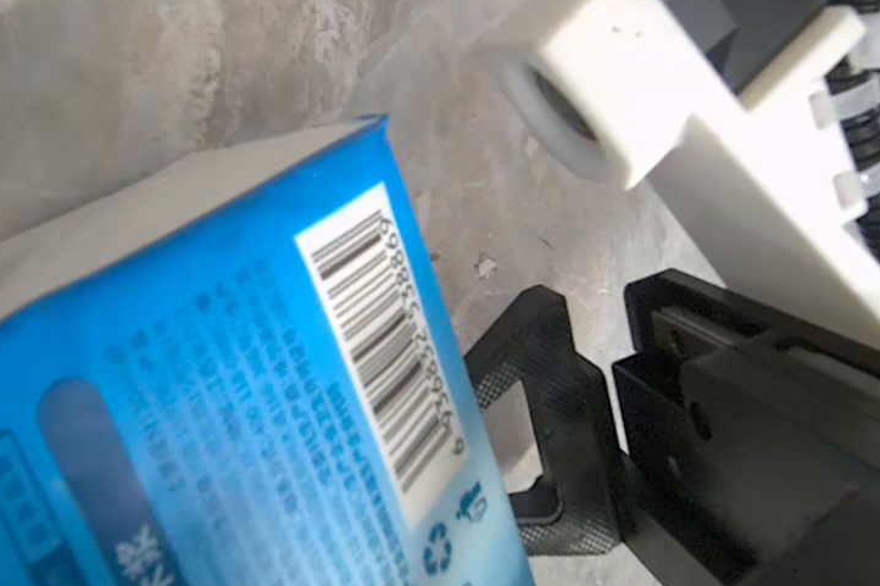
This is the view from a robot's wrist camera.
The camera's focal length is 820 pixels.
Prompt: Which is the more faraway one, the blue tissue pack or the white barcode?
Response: The white barcode.

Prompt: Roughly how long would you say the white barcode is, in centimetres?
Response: 4.5 cm.

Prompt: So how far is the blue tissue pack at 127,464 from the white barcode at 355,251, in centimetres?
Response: 4.3 cm.

